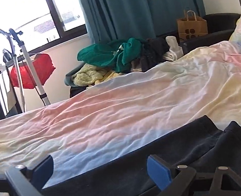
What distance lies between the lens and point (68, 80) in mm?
1625

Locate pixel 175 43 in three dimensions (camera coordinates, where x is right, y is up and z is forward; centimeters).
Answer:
(46.6, 45.8, 147.6)

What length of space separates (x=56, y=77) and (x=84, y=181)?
1745 millimetres

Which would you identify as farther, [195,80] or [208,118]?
[195,80]

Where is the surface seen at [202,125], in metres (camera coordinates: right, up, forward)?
(0.180, -0.056, 0.377)

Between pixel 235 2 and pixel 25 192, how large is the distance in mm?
1923

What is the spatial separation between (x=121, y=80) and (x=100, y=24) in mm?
1165

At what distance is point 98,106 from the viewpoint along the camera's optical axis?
2.048 feet

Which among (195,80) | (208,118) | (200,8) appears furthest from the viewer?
(200,8)

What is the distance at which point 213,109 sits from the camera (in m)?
0.44

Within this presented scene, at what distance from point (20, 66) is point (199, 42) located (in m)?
1.40

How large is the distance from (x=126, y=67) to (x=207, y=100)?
1038 mm

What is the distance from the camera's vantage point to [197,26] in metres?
1.54

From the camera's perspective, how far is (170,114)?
0.48m

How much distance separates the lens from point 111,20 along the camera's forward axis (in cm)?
169.0

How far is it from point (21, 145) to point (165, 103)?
476 millimetres

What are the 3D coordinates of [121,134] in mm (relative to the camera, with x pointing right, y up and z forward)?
(4, -90, 463)

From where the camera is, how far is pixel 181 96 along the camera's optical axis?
1.809 feet

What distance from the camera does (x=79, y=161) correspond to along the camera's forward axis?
39.9 cm

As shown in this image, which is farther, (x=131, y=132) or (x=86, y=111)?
(x=86, y=111)

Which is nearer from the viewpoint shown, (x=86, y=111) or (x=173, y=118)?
(x=173, y=118)

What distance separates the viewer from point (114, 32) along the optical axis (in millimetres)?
1735

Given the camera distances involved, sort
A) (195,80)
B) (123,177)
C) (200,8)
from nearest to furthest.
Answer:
(123,177) < (195,80) < (200,8)
